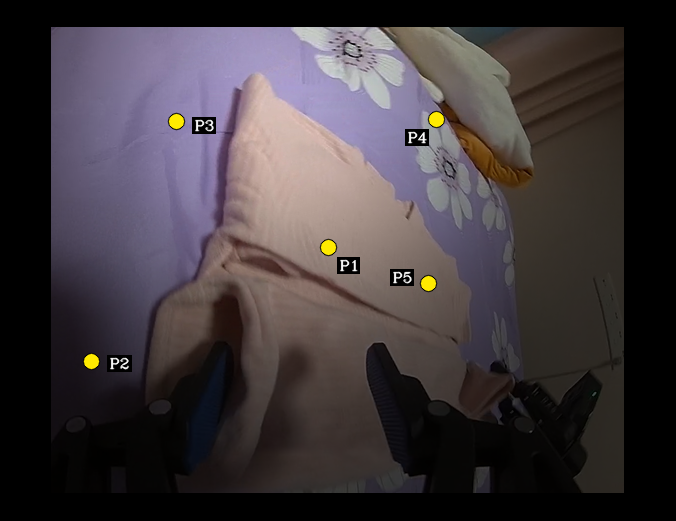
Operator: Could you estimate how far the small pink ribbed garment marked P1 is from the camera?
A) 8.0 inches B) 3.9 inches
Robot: A
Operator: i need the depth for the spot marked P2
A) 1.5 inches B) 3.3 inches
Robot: B
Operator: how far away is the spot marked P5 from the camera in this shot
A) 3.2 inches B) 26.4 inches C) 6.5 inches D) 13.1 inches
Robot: D
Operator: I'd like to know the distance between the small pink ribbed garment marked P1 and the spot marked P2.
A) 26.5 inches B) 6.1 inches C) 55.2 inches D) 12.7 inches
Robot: B
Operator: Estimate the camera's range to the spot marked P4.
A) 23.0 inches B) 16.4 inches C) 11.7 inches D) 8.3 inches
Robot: A
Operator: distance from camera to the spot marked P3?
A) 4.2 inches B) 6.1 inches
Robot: B
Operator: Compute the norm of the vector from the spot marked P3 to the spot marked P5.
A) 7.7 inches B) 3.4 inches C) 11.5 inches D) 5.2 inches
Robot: C
